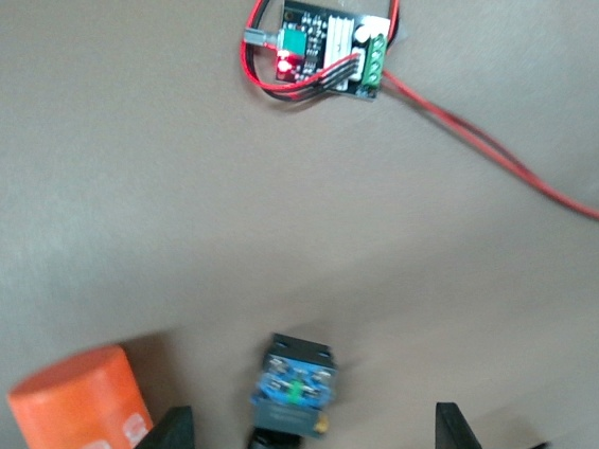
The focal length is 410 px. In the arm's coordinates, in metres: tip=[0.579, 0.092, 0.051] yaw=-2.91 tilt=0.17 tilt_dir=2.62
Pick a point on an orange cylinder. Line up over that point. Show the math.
Orange cylinder: pixel (80, 408)
Going straight down, the gripper lands at: (311, 371)
Offset right in the image ≈ -0.101 m
Offset up in the image ≈ -0.003 m
Image right, in the arm's axes = (cos(yaw), sin(yaw)) = (cos(-2.91), sin(-2.91)) = (-0.973, -0.230)
Image up, in the arm's axes = (-sin(yaw), cos(yaw)) = (0.230, -0.973)
Move = offset right · image right + offset up · image up = -0.101 · (-0.973, -0.230) + (-0.003) · (0.230, -0.973) = (0.098, 0.026) m
Target = tip + move = (0.579, 0.092) + (0.098, 0.026) = (0.677, 0.118) m
Distance to move = √(0.098² + 0.026²) = 0.101 m
Lined up already (within 0.02 m)? 0.101 ≥ 0.02, so no
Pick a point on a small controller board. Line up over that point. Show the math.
Small controller board: pixel (318, 53)
Going straight down, the gripper lands at: (311, 371)
Offset right in the image ≈ 0.009 m
Offset up in the image ≈ 0.148 m
Image right, in the arm's axes = (cos(yaw), sin(yaw)) = (cos(-2.91), sin(-2.91)) = (-0.973, -0.230)
Image up, in the arm's axes = (-sin(yaw), cos(yaw)) = (0.230, -0.973)
Move = offset right · image right + offset up · image up = 0.009 · (-0.973, -0.230) + 0.148 · (0.230, -0.973) = (0.025, -0.146) m
Target = tip + move = (0.579, 0.092) + (0.025, -0.146) = (0.604, -0.054) m
Distance to move = √(0.025² + (-0.146)²) = 0.148 m
Lined up already (within 0.02 m)? 0.148 ≥ 0.02, so no
